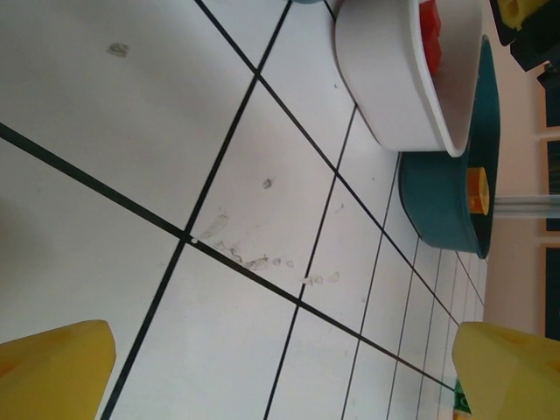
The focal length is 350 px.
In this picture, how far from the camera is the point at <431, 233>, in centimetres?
Roughly 37.6 cm.
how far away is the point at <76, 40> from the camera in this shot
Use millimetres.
Roughly 120 mm.
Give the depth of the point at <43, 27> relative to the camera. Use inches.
Roughly 4.4 in.
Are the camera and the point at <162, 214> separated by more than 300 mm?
No.
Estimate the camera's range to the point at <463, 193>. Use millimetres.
Roughly 308 mm.
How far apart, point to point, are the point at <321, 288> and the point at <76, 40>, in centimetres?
Roughly 19.7 cm.
